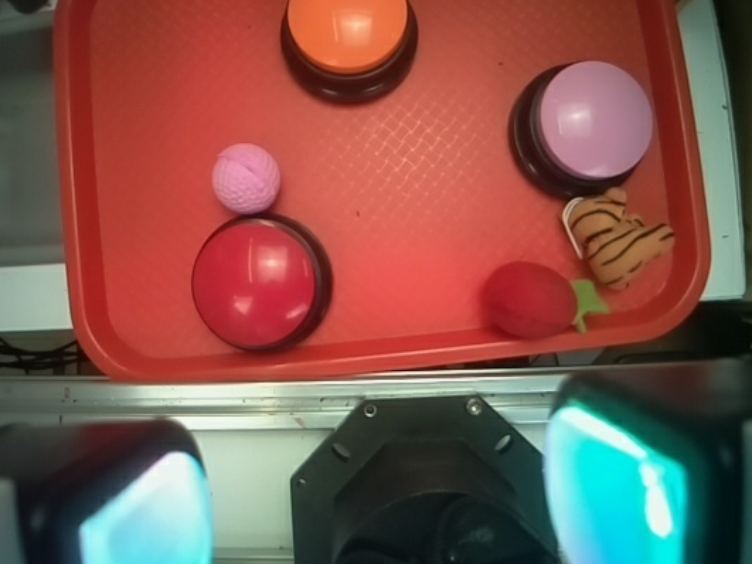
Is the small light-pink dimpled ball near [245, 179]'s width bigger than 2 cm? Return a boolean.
true
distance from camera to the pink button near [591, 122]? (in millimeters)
269 mm
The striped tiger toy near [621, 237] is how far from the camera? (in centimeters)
26.6 cm
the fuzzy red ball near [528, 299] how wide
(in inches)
2.2 in
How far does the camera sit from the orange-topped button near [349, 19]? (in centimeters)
26.4 cm
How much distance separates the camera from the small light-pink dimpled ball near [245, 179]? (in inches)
10.5 in
